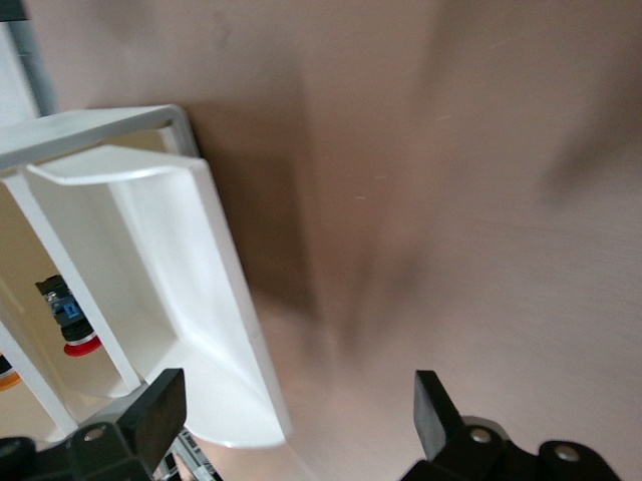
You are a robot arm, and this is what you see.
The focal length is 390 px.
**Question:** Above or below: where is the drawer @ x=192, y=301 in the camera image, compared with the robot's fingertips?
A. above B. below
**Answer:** A. above

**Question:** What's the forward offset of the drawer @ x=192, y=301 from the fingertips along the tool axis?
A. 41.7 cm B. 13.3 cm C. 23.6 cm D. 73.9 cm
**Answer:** C. 23.6 cm

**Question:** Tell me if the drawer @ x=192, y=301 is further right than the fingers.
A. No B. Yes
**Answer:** A. No

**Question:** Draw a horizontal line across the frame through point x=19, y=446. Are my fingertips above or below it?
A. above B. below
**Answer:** A. above

